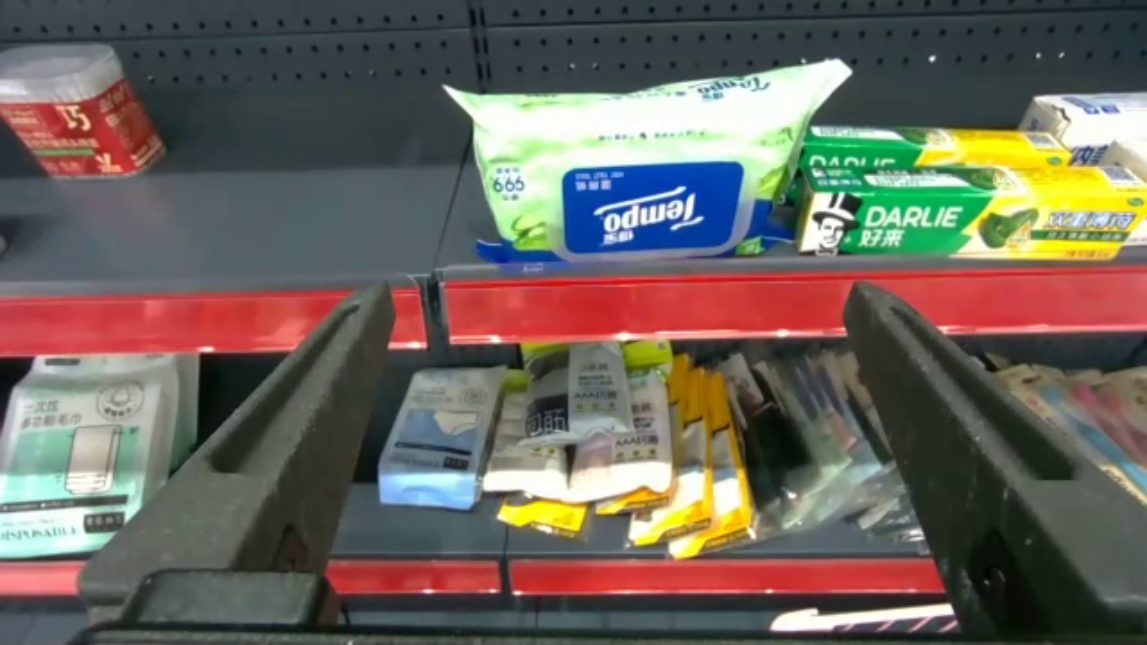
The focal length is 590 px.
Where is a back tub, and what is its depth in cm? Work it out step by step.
Pixel: (79, 108)
Edges: (79, 46), (83, 176)
Span in the image = √((83 - 79)² + (176 - 46)²) = 130 px
Physical span ≈ 9.8 cm
Depth = focal length · physical span / span in the image = 590 · 9.8 / 130 = 44.5 cm
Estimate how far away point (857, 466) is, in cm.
69.3
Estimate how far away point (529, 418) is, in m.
0.72
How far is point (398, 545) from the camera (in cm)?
69.0
